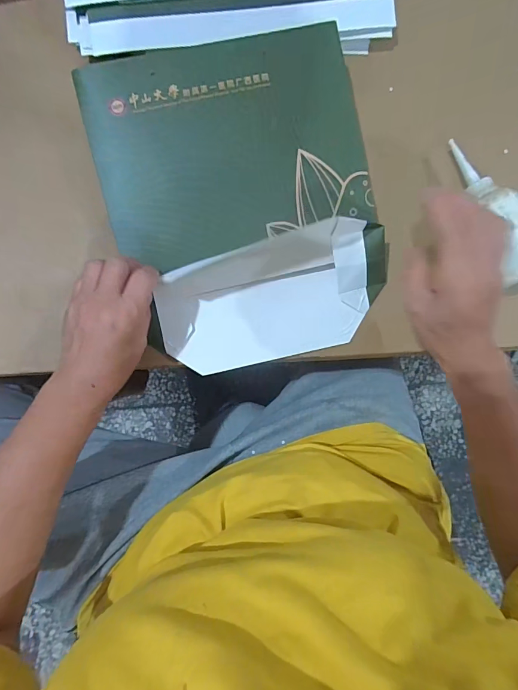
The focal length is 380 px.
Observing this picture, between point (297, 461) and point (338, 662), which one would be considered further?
point (297, 461)

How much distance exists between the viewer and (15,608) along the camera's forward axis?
287 millimetres

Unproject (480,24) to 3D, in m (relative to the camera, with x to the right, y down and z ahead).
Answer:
(0.275, -0.398, 0.465)

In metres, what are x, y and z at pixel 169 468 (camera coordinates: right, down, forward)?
(-0.101, 0.140, 0.424)

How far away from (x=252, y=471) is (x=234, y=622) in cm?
15.9

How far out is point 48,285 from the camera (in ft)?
1.308

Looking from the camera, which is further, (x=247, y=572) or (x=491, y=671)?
(x=247, y=572)

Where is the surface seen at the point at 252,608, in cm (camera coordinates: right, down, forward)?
(-0.4, 13.5, 19.2)

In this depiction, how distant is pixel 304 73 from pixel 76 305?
31.1cm

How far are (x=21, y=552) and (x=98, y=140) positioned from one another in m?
0.365

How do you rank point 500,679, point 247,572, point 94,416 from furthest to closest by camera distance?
1. point 94,416
2. point 247,572
3. point 500,679

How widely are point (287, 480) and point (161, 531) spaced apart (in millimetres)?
119

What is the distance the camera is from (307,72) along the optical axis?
1.213 feet

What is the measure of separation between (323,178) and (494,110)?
0.284 m

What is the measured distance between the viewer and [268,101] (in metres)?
0.372

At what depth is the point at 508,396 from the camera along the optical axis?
31.0cm

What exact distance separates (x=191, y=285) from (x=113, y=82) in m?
0.204

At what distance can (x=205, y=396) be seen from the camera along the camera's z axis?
1.041 meters

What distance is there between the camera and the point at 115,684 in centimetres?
17.7

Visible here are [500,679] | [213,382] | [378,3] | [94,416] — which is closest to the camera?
[500,679]

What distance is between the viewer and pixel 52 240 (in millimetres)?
404

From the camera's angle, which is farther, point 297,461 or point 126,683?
point 297,461

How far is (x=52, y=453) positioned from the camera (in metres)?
0.298
